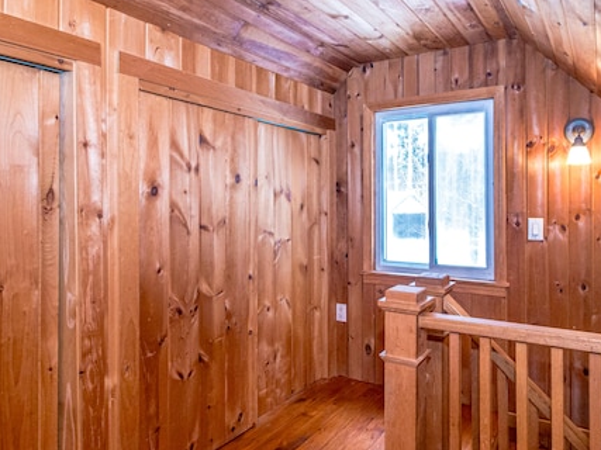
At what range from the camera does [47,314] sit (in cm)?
173

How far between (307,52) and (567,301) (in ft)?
7.02

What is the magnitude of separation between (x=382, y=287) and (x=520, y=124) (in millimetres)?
1385

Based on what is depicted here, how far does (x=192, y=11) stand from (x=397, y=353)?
5.67ft

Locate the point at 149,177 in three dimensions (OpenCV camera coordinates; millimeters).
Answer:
(-662, -210, 2013)

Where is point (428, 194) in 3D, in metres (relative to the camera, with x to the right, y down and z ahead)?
(0.88, -0.21, 2.85)

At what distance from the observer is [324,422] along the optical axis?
2556 mm

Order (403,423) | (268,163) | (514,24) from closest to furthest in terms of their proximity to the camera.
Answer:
(403,423) → (514,24) → (268,163)

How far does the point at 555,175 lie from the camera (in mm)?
2332

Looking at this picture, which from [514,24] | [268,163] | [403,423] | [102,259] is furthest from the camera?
[268,163]

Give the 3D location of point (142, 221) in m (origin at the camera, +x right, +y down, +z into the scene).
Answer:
(-0.69, -0.01, 1.99)

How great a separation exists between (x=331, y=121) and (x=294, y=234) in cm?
88

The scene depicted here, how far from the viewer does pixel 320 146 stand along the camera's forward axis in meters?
3.09

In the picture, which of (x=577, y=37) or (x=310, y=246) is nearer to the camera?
(x=577, y=37)

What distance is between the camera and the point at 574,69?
2.07m

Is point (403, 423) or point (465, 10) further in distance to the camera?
point (465, 10)

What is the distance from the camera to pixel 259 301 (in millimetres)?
2633

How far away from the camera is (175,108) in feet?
6.95

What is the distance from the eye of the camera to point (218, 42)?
2269 millimetres

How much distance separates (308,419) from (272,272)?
93cm

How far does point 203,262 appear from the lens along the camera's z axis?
2.28 metres

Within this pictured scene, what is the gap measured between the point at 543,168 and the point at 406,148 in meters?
0.91

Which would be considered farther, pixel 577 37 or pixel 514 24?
pixel 514 24
